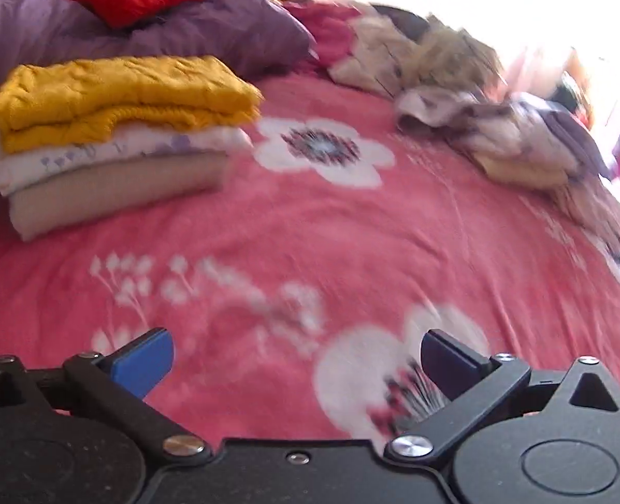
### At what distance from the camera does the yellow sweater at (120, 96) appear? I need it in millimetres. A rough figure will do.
317

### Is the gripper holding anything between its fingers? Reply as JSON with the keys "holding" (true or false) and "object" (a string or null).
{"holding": false, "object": null}

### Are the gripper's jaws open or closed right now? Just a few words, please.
The jaws are open.

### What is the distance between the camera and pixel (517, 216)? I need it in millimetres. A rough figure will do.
541

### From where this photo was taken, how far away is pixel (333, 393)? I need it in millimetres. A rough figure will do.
270

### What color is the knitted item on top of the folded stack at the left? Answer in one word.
Yellow

